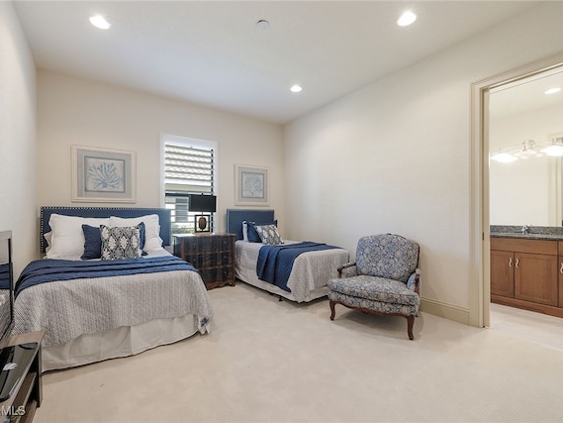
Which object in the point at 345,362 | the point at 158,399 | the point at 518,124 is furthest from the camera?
the point at 518,124

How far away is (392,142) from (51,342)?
391cm

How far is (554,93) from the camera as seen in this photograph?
3547mm

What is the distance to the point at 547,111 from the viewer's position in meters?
3.92

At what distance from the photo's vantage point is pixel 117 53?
117 inches

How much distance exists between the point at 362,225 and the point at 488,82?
206cm

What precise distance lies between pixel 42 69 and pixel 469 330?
5.70m

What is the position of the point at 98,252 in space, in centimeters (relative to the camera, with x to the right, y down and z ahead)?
(-204, 45, 293)

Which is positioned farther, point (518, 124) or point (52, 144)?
point (518, 124)

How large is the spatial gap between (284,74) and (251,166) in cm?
190

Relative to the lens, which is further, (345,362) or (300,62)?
(300,62)

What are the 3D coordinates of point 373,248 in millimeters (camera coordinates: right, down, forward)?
(1112, 441, 3275)

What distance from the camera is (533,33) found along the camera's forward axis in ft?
7.85

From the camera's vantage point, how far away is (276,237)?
430cm

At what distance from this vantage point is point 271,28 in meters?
2.61

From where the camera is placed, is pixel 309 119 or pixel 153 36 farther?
pixel 309 119

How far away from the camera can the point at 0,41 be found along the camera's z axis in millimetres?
1931

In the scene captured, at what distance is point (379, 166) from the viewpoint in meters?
3.64

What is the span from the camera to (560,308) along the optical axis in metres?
3.04

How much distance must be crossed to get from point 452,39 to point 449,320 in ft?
9.63

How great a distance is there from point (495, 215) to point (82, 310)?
5.57 m

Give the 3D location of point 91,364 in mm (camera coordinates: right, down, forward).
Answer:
(-1464, 1173, 2023)

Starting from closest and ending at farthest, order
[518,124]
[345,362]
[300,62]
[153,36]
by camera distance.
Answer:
[345,362], [153,36], [300,62], [518,124]
